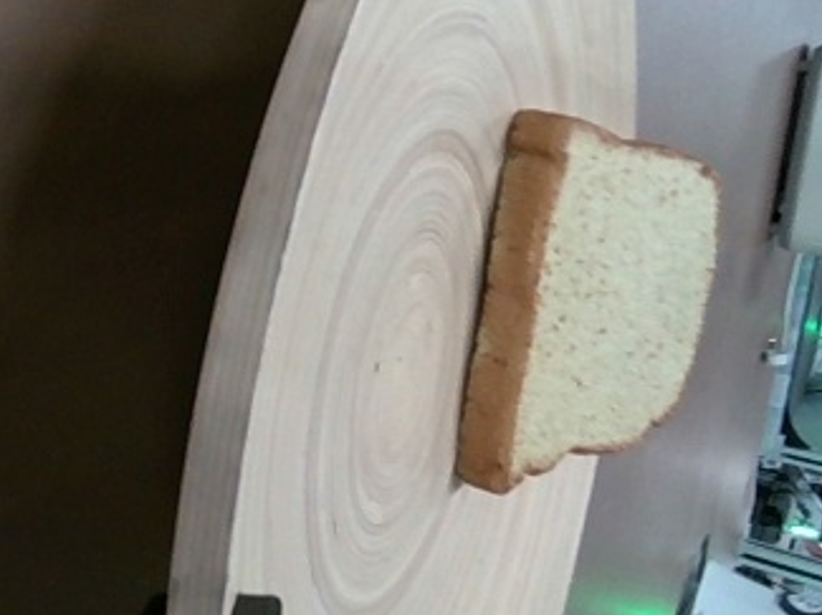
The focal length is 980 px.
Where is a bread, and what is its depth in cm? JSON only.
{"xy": [600, 299], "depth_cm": 29.6}
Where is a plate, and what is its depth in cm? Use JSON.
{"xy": [362, 347], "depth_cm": 22.0}
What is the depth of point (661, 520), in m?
0.838
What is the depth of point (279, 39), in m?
0.214
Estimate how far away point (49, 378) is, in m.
0.172
